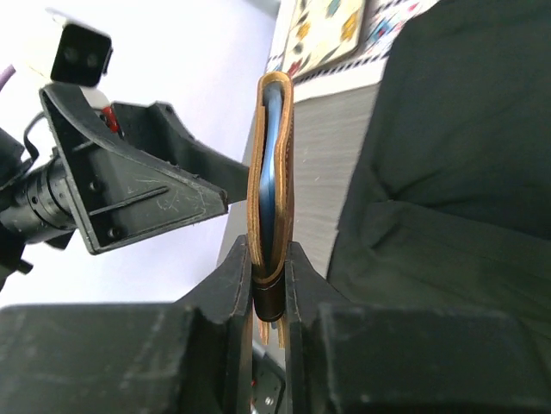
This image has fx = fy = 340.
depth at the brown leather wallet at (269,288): 12 cm
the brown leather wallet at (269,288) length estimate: 9 cm
